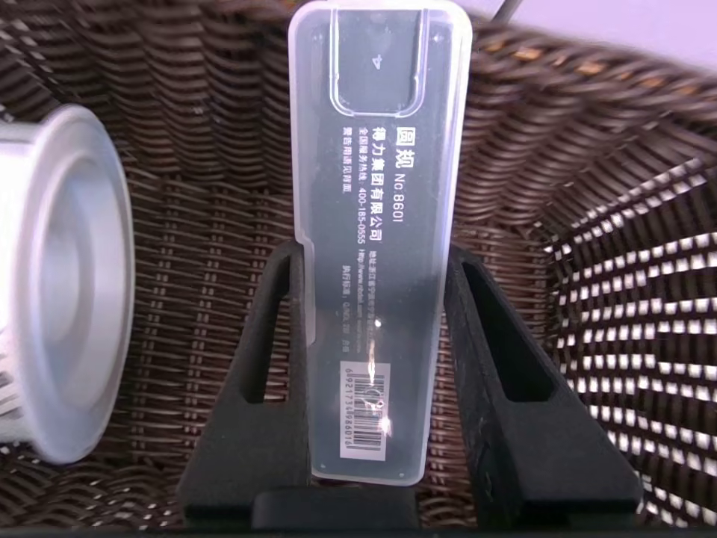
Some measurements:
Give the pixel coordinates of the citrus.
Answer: No citrus in this image.
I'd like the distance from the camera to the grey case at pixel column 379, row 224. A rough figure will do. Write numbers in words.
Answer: Thirteen centimetres.
